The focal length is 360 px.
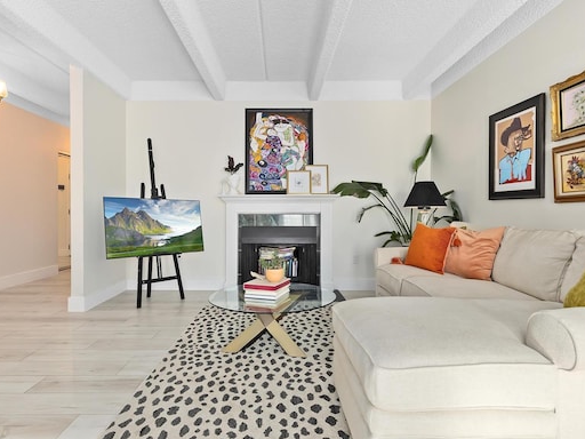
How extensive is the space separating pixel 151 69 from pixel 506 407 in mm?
4423

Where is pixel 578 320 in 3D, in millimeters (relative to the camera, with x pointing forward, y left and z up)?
(1273, -977, -346)

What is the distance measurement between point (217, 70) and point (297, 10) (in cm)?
137

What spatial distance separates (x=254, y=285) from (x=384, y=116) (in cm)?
317

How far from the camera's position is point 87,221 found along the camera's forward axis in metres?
3.67

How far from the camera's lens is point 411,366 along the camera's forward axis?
124 centimetres

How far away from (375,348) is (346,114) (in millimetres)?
3756

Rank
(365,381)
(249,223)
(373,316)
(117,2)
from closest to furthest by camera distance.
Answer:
(365,381) → (373,316) → (117,2) → (249,223)

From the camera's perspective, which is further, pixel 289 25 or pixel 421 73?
pixel 421 73

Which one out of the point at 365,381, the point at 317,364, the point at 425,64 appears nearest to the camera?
the point at 365,381

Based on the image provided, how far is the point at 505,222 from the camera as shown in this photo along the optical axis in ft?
10.7

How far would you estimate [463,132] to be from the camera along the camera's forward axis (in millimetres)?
3891

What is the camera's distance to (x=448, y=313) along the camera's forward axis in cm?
165

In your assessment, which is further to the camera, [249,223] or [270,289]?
[249,223]

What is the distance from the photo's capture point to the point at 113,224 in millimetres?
3578

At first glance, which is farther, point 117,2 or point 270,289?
point 117,2

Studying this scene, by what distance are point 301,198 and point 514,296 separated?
262 centimetres

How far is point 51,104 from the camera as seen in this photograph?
508 cm

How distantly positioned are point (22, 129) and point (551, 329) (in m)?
6.23

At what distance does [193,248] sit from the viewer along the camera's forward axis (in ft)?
13.7

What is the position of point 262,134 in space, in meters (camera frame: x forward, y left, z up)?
(4.58, 0.39, 1.09)

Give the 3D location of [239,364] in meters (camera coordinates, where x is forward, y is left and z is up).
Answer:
(2.32, 0.35, -0.93)

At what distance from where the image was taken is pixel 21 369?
2235 millimetres
